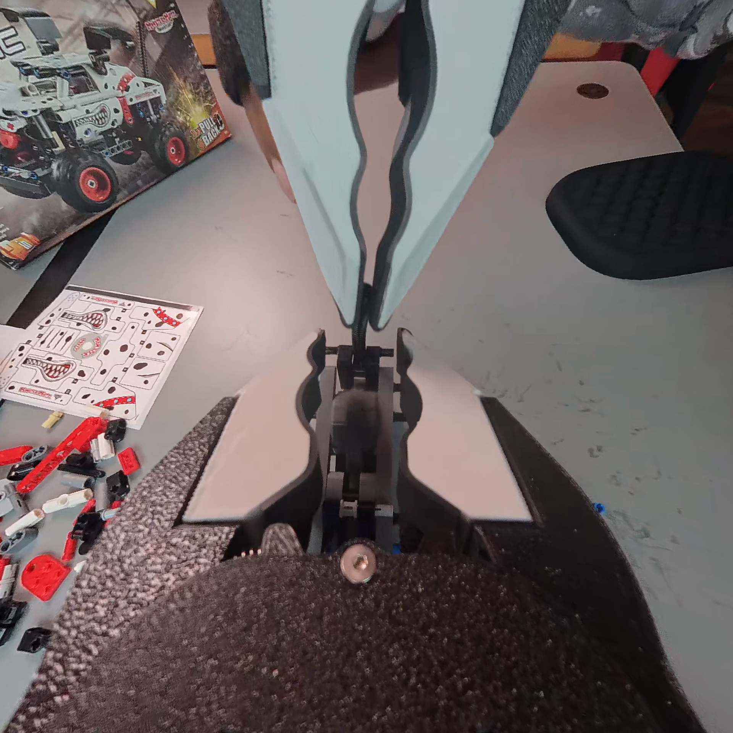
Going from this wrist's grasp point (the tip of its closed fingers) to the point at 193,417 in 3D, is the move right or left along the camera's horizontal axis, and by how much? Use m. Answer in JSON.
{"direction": "left", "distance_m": 0.121}

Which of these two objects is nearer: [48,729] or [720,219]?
[48,729]

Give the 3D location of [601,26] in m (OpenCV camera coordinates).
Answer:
(0.140, -0.203, 0.183)

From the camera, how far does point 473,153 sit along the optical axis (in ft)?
0.282

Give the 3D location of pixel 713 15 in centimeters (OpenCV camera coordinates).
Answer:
(20.0, -20.2, 17.7)

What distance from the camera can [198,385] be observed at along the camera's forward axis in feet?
0.743

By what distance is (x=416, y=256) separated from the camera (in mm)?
98

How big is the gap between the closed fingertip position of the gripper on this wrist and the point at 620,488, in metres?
0.176

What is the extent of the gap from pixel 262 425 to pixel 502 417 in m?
0.068

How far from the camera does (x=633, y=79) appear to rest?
0.381 m

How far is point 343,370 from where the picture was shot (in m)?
0.151

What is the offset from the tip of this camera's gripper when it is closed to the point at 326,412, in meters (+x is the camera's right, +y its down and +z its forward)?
(-0.021, 0.039, 0.009)

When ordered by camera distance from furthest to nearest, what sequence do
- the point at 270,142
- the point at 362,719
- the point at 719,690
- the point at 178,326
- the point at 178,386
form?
1. the point at 178,326
2. the point at 178,386
3. the point at 719,690
4. the point at 270,142
5. the point at 362,719

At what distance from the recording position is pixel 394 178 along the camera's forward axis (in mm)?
93

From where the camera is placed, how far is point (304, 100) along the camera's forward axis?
0.076m

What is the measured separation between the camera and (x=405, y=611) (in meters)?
0.046

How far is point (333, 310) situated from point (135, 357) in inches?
6.25

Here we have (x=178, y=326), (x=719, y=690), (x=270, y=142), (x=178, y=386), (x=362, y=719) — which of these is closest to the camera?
(x=362, y=719)

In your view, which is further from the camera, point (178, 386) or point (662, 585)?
point (178, 386)

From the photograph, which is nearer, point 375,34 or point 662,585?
point 375,34

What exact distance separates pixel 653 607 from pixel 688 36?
33.2 centimetres

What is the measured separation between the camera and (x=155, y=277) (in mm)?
275

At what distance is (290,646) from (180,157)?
1.449 ft

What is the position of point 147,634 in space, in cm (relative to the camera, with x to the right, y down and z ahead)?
(-3.1, 3.8, 4.4)

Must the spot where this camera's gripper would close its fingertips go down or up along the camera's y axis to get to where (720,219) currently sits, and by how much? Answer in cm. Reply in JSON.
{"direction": "up", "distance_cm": 10.3}

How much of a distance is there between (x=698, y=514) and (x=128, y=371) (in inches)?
15.07

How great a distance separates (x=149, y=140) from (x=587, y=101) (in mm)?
491
